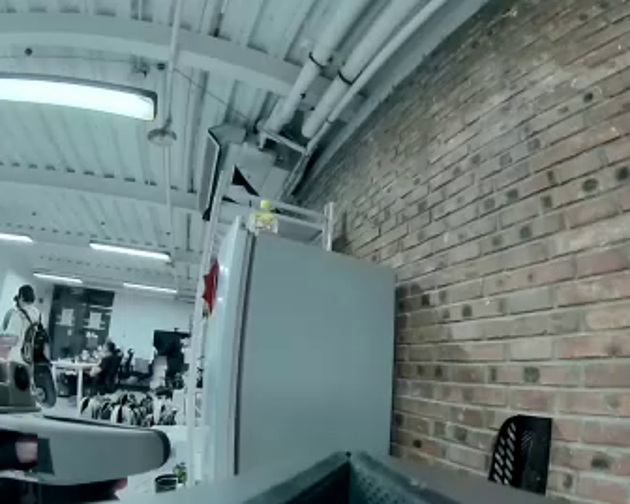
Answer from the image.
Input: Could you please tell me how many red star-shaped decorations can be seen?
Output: One
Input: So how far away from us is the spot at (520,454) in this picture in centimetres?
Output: 42.8
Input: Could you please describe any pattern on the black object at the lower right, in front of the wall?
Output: It has a pattern of slanted, elongated openings.
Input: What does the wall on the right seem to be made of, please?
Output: Brick
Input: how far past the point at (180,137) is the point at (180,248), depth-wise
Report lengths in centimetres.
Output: 129.1
